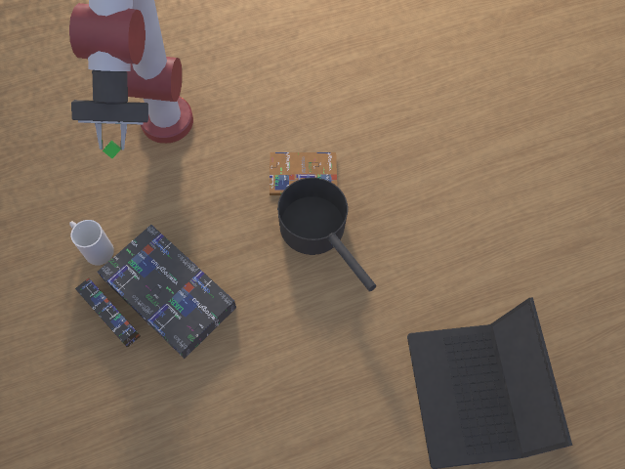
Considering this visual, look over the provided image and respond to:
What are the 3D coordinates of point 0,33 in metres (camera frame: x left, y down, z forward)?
(0.906, -0.583, 1.901)

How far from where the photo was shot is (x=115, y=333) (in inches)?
58.56

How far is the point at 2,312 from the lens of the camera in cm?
155.2

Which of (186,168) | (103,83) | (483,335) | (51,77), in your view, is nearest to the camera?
(103,83)

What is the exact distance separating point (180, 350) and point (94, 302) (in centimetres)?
23.8

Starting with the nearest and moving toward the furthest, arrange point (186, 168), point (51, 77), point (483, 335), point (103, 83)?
point (103, 83) < point (483, 335) < point (186, 168) < point (51, 77)

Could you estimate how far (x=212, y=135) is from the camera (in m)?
1.769

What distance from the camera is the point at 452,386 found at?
1.486 metres

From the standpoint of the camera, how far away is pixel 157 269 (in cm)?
154.8

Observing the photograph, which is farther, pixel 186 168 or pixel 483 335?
pixel 186 168

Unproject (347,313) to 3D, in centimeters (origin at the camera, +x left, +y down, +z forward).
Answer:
(-8.3, 18.8, 156.7)

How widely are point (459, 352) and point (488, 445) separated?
0.692 ft

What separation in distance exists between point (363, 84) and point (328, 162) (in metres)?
0.285

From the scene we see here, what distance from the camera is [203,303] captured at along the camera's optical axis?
59.64 inches

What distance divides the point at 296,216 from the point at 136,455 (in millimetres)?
674

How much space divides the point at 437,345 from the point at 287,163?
23.67 inches

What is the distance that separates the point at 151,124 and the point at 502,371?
1.080m

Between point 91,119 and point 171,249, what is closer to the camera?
point 91,119

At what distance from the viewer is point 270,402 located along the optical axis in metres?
1.476

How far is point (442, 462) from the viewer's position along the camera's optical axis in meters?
1.417

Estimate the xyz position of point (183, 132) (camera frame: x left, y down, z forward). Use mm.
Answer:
(344, -271, 1741)

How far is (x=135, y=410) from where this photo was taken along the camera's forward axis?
146.2 cm

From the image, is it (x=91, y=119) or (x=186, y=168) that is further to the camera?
(x=186, y=168)
